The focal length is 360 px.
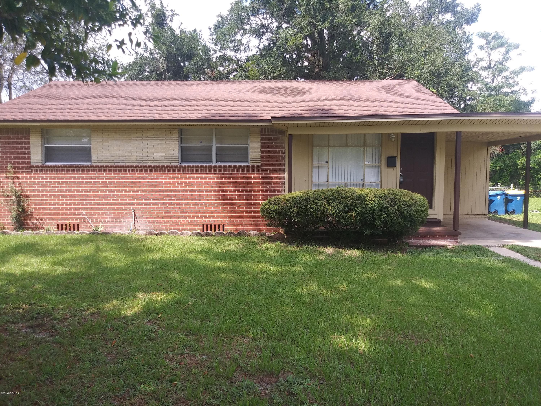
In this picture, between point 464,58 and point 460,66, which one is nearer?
point 460,66

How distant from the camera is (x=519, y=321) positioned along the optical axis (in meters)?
3.97

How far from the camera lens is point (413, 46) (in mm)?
23516

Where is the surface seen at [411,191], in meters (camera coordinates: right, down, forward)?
(3.84, -0.31, 9.86)

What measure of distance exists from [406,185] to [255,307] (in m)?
6.92

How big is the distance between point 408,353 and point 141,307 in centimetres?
297

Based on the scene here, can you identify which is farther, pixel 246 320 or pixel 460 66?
pixel 460 66

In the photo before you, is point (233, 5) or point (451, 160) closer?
point (451, 160)

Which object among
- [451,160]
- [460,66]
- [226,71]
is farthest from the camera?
[226,71]

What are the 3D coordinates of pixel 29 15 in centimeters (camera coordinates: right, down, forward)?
(-241, -187, 364)

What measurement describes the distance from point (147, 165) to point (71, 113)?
265 centimetres

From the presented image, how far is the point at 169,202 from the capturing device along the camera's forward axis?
32.9 feet

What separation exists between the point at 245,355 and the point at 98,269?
146 inches

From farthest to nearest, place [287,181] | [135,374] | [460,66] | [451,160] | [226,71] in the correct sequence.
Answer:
1. [226,71]
2. [460,66]
3. [451,160]
4. [287,181]
5. [135,374]

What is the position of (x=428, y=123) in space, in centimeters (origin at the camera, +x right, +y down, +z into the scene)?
(372, -187, 855)

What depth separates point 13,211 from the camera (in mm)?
9914

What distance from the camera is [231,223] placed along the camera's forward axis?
1007 centimetres

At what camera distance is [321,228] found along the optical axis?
348 inches

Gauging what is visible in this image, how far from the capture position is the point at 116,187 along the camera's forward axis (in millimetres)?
10023

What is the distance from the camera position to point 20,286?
4988 millimetres

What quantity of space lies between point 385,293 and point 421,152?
19.9 ft

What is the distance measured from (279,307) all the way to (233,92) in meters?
9.42

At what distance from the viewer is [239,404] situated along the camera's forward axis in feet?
8.51
